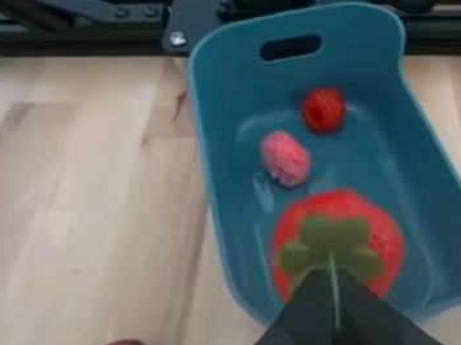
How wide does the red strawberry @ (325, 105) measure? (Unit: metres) 0.024
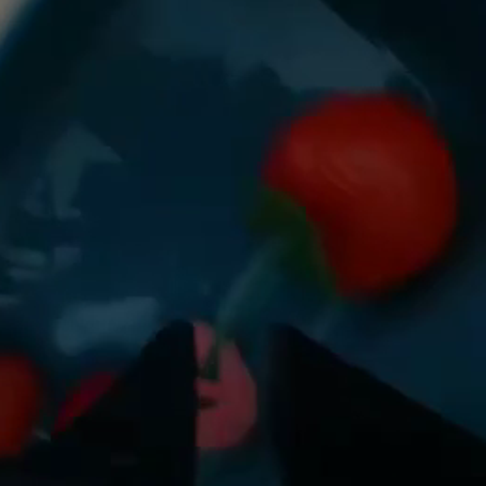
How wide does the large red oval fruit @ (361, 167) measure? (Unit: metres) 0.029
